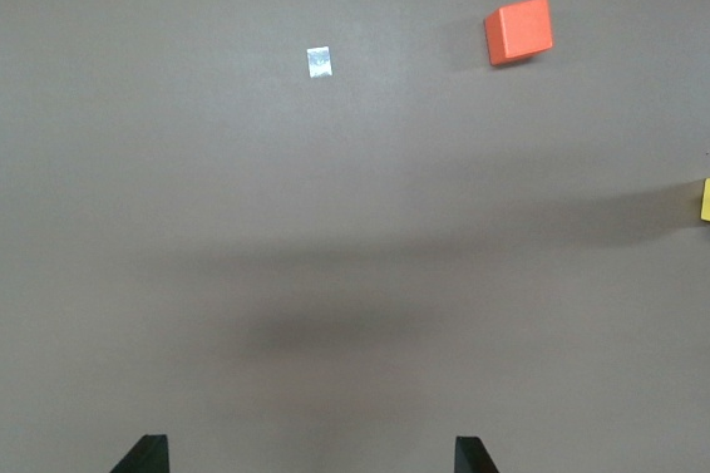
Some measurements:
Operator: How far should the jaws open to grab the orange cube near [519, 26]? Report lengths in inches. Just the number.
Robot: 2.4
Operator: Looking at this photo, what's the depth of the orange cube near [519, 26]? Report lengths in inches. Just the number.
Robot: 18.9
